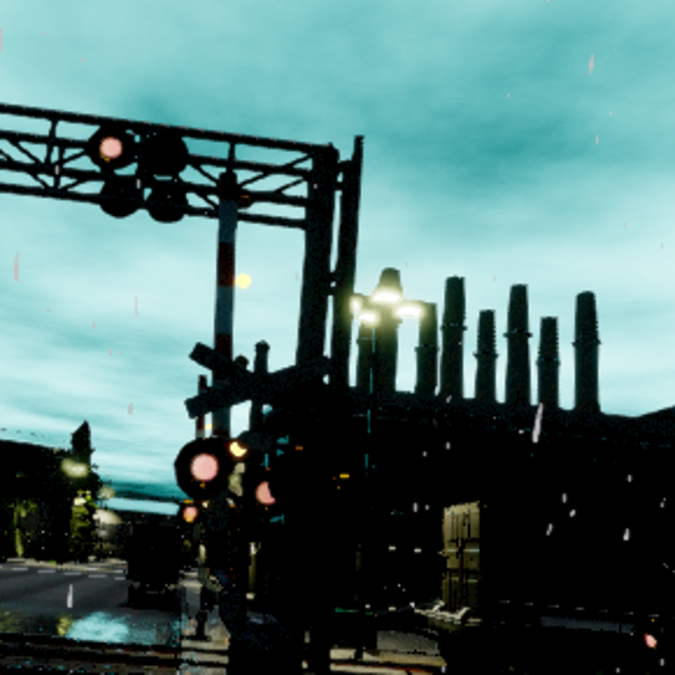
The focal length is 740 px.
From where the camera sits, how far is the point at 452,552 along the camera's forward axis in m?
18.9

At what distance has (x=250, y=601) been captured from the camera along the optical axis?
39249 millimetres

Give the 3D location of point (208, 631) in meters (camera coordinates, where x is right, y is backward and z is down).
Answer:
(-4.13, -22.11, 9.26)

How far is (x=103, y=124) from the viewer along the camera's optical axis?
10.7m

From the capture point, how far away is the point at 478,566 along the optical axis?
1718 cm

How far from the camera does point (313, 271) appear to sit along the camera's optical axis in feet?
38.3

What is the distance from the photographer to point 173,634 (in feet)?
72.8

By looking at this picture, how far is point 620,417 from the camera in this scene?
3766cm

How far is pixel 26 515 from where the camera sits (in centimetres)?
7372

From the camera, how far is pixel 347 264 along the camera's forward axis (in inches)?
457
